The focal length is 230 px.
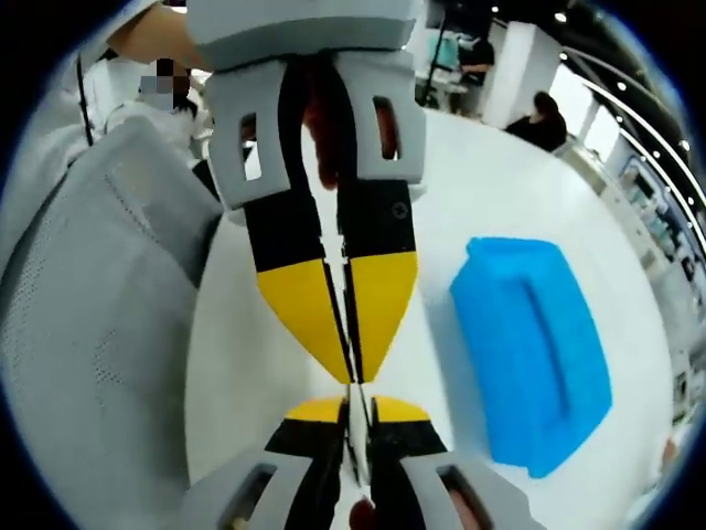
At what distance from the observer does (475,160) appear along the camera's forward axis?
1.144 feet

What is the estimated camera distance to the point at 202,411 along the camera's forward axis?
118 millimetres

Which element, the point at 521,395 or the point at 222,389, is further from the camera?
the point at 222,389

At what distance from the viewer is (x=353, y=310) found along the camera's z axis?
0.262 feet

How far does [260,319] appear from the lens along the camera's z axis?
16.0cm

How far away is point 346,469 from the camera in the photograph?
0.363 ft

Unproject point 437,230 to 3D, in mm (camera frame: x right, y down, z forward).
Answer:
(84, -52, 229)

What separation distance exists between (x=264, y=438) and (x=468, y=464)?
0.125 meters

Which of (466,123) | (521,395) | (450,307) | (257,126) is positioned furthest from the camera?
(466,123)

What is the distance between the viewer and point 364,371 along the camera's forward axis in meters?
0.085

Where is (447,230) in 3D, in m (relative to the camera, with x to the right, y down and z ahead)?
(0.096, -0.054, 0.231)

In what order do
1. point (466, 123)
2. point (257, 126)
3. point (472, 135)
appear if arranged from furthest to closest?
point (466, 123)
point (472, 135)
point (257, 126)

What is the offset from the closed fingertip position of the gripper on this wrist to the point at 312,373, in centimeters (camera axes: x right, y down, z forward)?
(-3.3, 0.0, 2.0)

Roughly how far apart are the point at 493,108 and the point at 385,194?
4189mm

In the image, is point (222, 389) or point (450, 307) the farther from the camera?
point (450, 307)

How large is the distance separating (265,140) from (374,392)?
150mm

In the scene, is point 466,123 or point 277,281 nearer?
point 277,281

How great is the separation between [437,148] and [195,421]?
1.578 ft

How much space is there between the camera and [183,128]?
0.526 meters

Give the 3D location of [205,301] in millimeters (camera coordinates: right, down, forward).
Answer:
(-122, 17, 161)

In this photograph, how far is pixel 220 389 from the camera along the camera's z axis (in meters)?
0.129

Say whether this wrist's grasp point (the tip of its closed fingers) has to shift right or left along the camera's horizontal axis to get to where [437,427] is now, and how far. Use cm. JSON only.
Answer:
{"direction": "right", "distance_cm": 5.1}

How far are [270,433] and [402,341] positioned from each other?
4.40 inches

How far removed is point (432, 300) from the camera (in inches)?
7.24

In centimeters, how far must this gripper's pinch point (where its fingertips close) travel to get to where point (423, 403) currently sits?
4.9

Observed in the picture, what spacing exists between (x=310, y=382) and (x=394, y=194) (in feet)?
0.411

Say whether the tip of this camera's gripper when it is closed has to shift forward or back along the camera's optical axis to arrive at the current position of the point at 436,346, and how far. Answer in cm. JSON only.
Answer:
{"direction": "forward", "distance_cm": 3.8}
